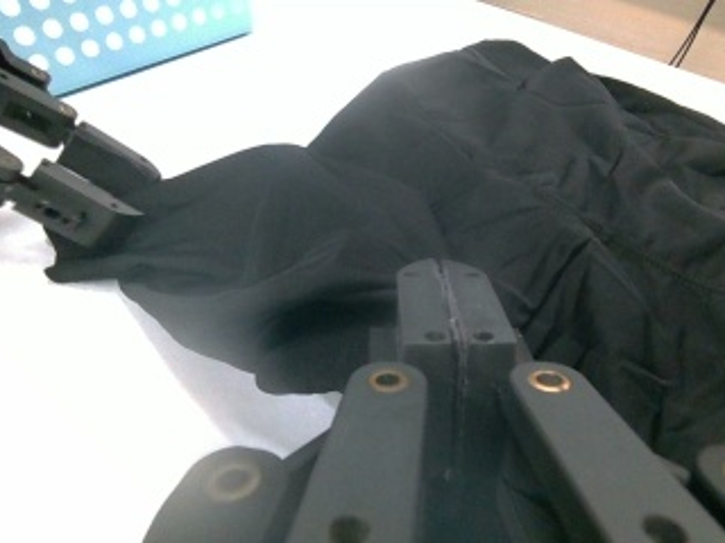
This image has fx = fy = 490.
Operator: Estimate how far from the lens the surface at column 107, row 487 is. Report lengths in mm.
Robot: I'd say 157 mm.
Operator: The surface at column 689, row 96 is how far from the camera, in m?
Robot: The camera is 0.340 m from the surface at column 689, row 96.
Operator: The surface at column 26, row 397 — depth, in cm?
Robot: The depth is 17.7 cm.
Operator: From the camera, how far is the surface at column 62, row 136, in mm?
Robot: 228 mm from the camera.
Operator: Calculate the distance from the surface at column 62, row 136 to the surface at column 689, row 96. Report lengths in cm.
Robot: About 39.4 cm.
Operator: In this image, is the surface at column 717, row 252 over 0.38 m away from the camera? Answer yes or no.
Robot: No.
